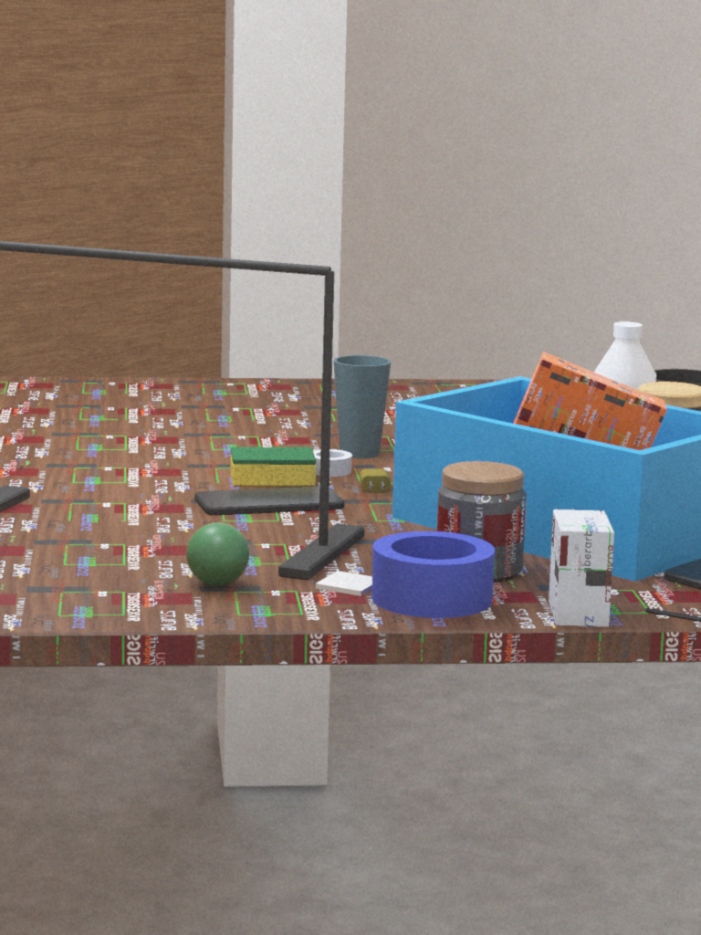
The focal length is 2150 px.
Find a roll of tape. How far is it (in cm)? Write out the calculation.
Position in the image: (433, 574)
Endpoints: (373, 572), (493, 576)
Span in pixels = sqrt((493 - 373)^2 + (576 - 572)^2) = 120 px
Physical span: about 10.6 cm
Distance = focal length * physical span / span in pixels = 2150 * 10.6 / 120 = 189.9 cm
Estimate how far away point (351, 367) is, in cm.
239.3
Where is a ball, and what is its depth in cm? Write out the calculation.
Position in the image: (217, 554)
Endpoints: (217, 522), (217, 585)
Span in pixels = 585 - 522 = 63 px
Physical span: about 5.6 cm
Distance = focal length * physical span / span in pixels = 2150 * 5.6 / 63 = 191.1 cm
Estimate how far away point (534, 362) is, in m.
5.36
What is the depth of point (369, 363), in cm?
245.1
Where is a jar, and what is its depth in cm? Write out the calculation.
Position in the image: (486, 509)
Endpoints: (438, 519), (524, 523)
Span in pixels = sqrt((524 - 438)^2 + (523 - 519)^2) = 86 px
Physical span: about 7.9 cm
Distance = focal length * physical span / span in pixels = 2150 * 7.9 / 86 = 197.5 cm
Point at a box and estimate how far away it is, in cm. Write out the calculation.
Position in the image: (580, 568)
Endpoints: (578, 625), (584, 510)
Span in pixels = sqrt((584 - 578)^2 + (625 - 510)^2) = 115 px
Physical span: about 10.3 cm
Distance = focal length * physical span / span in pixels = 2150 * 10.3 / 115 = 192.6 cm
